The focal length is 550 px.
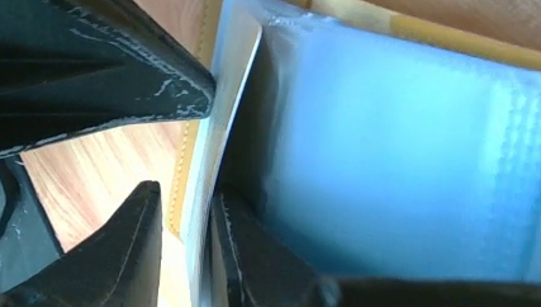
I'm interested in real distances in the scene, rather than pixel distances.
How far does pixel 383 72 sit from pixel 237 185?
53mm

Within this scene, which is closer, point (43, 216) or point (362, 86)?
point (362, 86)

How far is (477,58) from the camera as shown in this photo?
117 millimetres

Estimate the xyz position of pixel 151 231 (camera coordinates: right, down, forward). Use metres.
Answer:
(-0.026, 0.017, 0.115)

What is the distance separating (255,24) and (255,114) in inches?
0.94

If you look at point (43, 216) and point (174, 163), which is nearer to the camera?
point (174, 163)

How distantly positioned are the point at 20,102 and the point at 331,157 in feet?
0.298

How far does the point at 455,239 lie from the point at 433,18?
52mm

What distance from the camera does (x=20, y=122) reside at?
0.154 metres

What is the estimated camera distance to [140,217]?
10.9 centimetres

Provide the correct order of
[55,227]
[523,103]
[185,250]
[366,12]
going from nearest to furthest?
[523,103]
[366,12]
[185,250]
[55,227]

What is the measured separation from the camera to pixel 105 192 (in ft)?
0.811

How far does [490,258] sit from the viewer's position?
0.117 metres

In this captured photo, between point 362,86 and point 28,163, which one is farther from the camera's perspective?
point 28,163

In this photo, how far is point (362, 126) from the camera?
0.126 m

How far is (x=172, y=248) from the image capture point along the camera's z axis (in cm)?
21.7

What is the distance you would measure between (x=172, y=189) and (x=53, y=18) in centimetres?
9.4

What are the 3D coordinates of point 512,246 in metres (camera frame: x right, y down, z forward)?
(0.046, 0.018, 0.115)

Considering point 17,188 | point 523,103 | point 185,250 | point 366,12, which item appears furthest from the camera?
point 17,188

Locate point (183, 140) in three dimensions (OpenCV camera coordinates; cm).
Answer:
(-3.3, -0.5, 20.2)

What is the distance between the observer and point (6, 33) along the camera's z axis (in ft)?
0.436

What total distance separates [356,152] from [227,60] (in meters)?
0.055

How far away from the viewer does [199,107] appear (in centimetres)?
17.0
